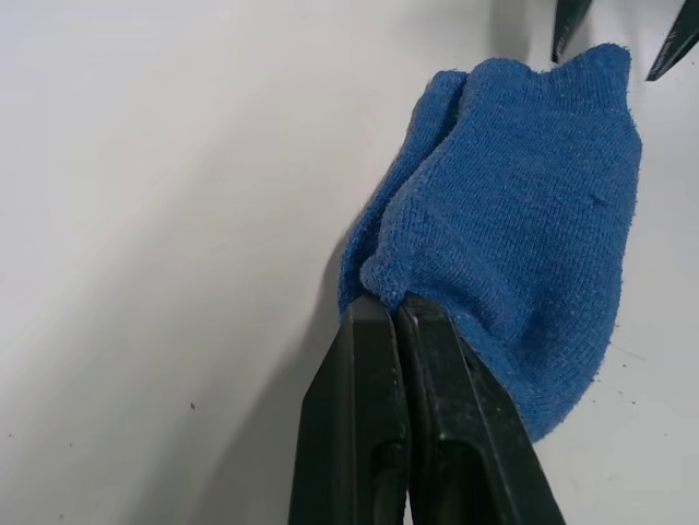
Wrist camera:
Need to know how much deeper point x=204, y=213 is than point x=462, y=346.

60 millimetres

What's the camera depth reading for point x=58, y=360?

104 millimetres

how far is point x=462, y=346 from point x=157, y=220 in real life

97 millimetres

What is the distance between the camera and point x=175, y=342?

111 millimetres

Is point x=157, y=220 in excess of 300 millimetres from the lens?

no

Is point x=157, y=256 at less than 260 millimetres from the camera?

yes

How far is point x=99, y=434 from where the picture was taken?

98 millimetres

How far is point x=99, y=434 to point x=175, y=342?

26 millimetres

